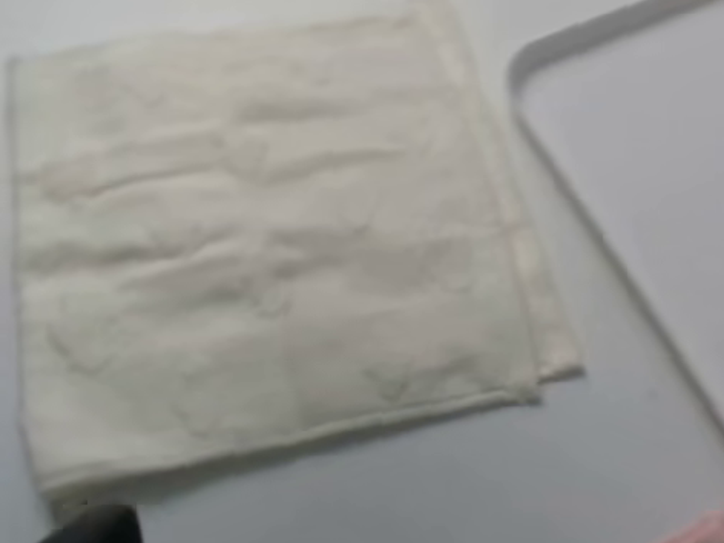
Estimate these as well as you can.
<question>In this image, is the towel located at (276, 244) narrower than 350mm? Reply YES or NO.</question>
<answer>YES.</answer>
<question>What's the camera's distance to the towel located at (276, 244) in mm?</question>
<answer>454mm.</answer>
